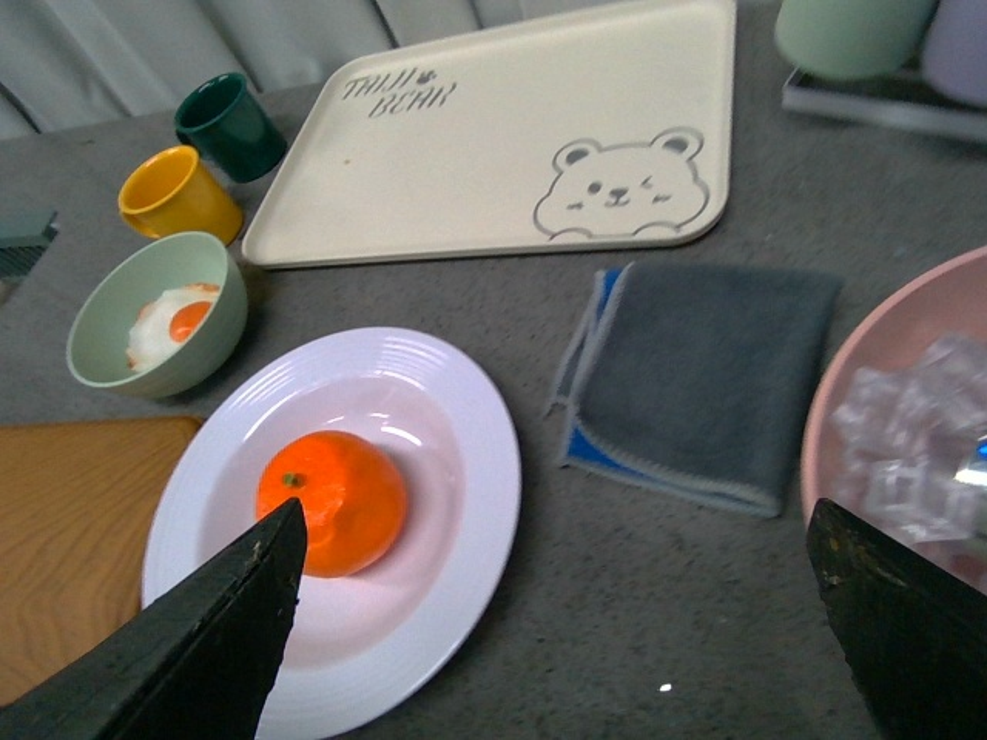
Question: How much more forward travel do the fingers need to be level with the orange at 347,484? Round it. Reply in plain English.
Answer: Ignoring sideways offset, the orange at 347,484 is ahead of the fingertips along the gripper's pointing direction by 15 cm.

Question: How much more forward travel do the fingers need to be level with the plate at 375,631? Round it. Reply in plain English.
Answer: Ignoring sideways offset, the plate at 375,631 is ahead of the fingertips along the gripper's pointing direction by 12 cm.

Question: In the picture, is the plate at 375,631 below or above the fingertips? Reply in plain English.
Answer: In the picture, the plate at 375,631 is below the fingertips.

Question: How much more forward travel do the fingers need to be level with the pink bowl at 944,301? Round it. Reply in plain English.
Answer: Ignoring sideways offset, the pink bowl at 944,301 is ahead of the fingertips along the gripper's pointing direction by 13 cm.

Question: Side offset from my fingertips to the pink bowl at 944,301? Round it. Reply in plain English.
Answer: The sideways correction needed to align the end effector with the pink bowl at 944,301 is 15 cm right.

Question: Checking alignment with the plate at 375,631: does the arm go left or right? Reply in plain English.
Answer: The plate at 375,631 is positioned to the gripper's left.

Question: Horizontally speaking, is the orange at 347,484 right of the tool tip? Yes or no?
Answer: No

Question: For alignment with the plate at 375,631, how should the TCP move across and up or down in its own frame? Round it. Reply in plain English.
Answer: In gripper coordinates, pointing the fingers straight at the plate at 375,631 calls for a shift of 7 cm left and 18 cm down.

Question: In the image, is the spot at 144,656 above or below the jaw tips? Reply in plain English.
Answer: In the image, the spot at 144,656 is below the jaw tips.

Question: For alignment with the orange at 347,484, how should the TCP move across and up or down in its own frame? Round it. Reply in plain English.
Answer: The in-plane displacement from the gripper axis to the orange at 347,484 amounts to 8 cm left and 12 cm down.

